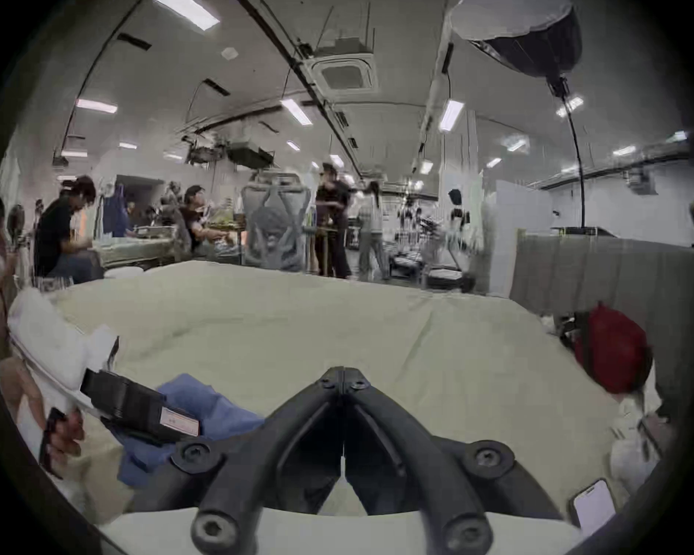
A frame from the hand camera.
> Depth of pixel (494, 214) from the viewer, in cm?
It's roughly 250.8 cm from the lens.
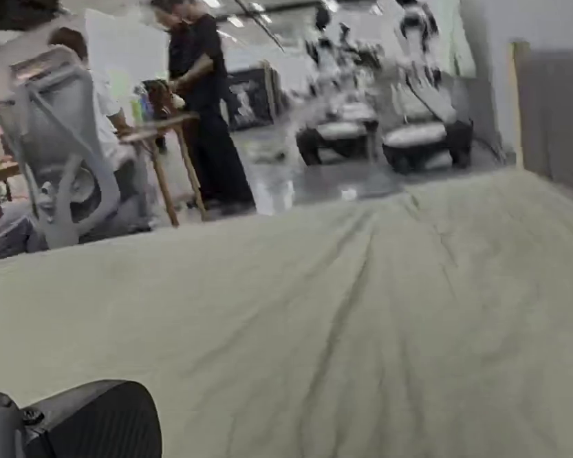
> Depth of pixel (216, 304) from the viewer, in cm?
It's roughly 63.9 cm from the lens.
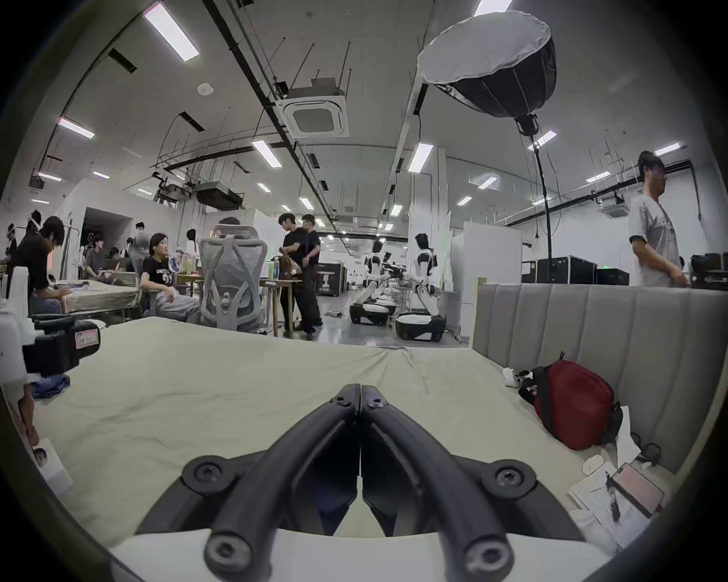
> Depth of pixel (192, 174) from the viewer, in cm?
It's roughly 494.2 cm from the lens.
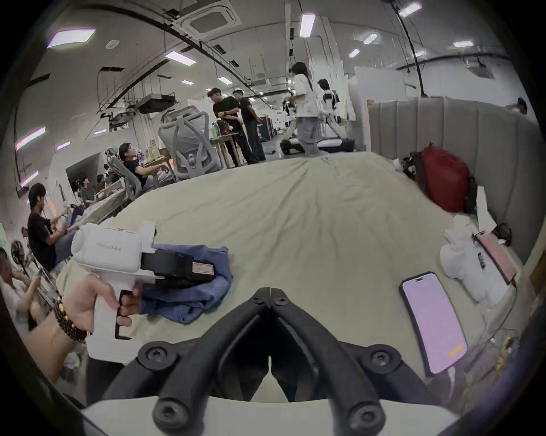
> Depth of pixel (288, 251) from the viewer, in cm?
It's roughly 30.8 cm from the lens.
